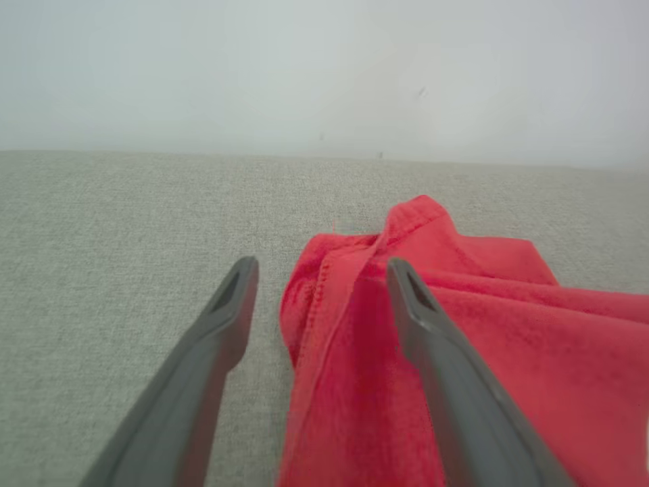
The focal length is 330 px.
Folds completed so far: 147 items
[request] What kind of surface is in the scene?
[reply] A flat, greyish surface
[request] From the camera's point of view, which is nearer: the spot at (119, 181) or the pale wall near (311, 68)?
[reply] spot at (119, 181)
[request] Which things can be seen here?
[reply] Red cloth, two gripper fingers, grey surface, pale wall
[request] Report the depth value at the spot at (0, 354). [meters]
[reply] 0.119
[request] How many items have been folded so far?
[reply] 147 items
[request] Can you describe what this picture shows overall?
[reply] A piece of bright red fabric lies bunched and folded on a flat grey surface, with a pale wall behind it. Two dark gripper fingers reach in from the bottom edge, one of them over the fabric.
